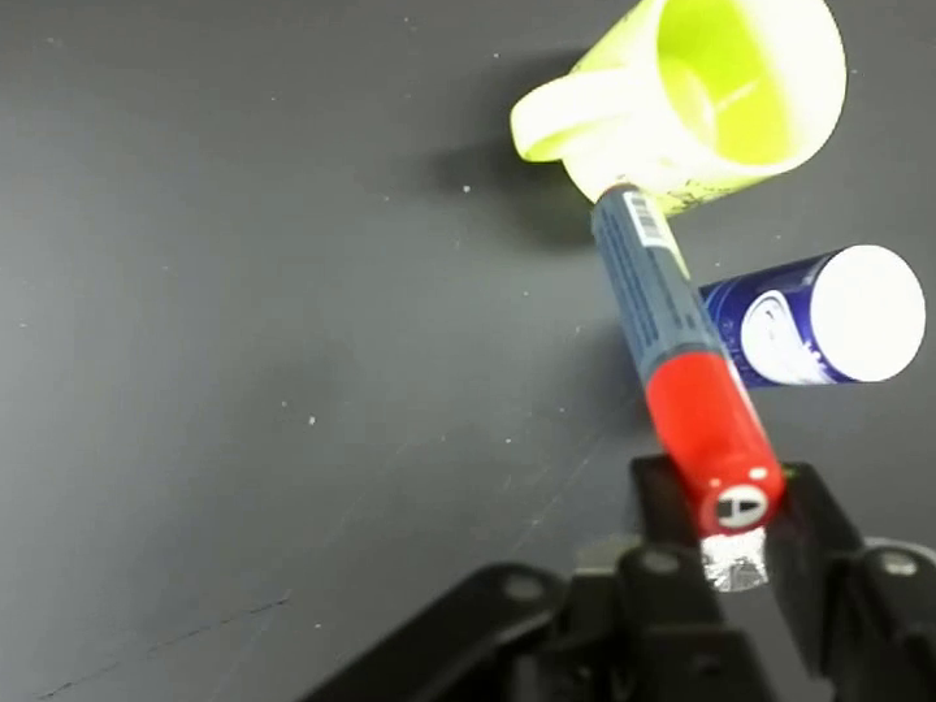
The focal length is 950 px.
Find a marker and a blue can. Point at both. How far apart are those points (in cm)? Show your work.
Marker: at (711, 433), depth ≈ 16.4 cm
Blue can: at (820, 319), depth ≈ 36.1 cm
Gap across the image ≈ 8.3 cm
Depth gap = 36.1 - 16.4 = 19.7 cm
Straight-line distance = √(gap across the image² + depth gap²) = √(8.3² + 19.7²) = 21.4 cm
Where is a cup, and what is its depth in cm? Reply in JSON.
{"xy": [648, 98], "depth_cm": 34.1}
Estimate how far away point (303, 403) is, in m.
0.391
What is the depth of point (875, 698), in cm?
12.0
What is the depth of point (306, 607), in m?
0.391
